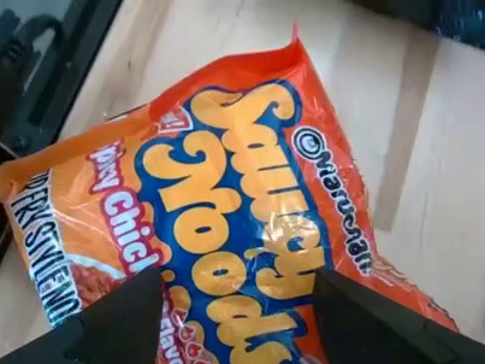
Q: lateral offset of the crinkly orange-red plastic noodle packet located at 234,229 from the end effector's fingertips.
Left: 0.4 centimetres
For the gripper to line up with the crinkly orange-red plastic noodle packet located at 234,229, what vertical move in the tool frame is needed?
Up: 1.8 centimetres
